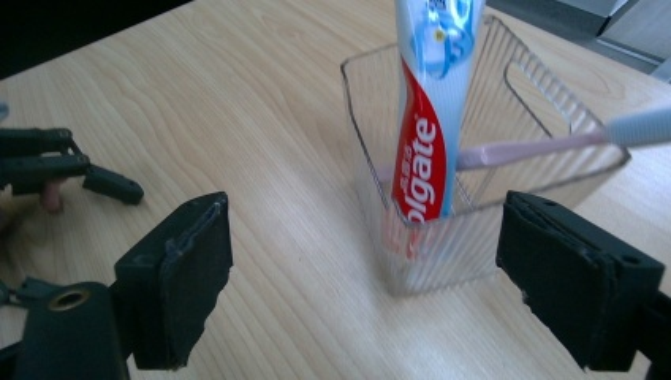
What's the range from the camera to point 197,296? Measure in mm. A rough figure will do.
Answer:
Approx. 73 millimeters.
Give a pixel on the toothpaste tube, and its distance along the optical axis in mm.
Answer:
431,133, 169 millimeters
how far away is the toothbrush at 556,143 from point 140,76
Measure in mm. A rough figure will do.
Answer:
Approx. 398 millimeters.
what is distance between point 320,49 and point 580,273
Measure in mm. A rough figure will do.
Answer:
Approx. 360 millimeters.
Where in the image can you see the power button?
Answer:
No power button in view.
